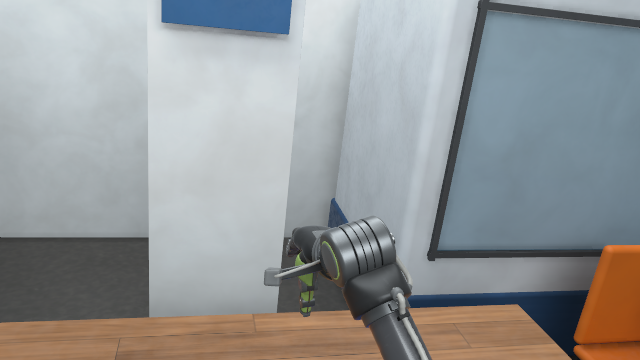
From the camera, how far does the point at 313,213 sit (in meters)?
3.912

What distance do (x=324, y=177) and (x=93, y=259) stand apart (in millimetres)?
1692

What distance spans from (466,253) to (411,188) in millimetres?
451

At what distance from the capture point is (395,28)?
2.555 meters

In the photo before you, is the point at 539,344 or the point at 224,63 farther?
the point at 224,63

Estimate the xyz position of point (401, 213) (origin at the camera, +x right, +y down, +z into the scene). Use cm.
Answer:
(38.9, 16.0, 241.6)

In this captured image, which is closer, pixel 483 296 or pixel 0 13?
pixel 483 296

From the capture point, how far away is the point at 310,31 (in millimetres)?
3418

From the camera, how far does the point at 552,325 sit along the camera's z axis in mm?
2771

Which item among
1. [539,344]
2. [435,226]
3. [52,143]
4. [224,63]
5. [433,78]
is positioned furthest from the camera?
[52,143]

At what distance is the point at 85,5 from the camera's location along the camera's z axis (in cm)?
307.9

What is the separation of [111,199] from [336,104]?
1.719 meters

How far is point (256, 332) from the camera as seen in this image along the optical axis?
1469mm

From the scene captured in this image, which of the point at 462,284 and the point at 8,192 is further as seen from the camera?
the point at 8,192

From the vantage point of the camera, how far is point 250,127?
185.6cm

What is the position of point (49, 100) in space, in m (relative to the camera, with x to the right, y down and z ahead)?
(-1.724, -0.507, 3.226)

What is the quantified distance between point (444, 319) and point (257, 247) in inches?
31.04

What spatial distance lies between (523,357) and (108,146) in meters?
2.883

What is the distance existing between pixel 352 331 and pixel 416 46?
53.53 inches

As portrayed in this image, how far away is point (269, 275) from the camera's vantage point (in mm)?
550

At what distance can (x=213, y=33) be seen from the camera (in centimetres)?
171.3

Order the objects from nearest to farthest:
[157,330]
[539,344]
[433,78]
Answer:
[157,330] → [539,344] → [433,78]

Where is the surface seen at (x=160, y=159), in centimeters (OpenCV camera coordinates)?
(-57.6, -7.4, 182.7)
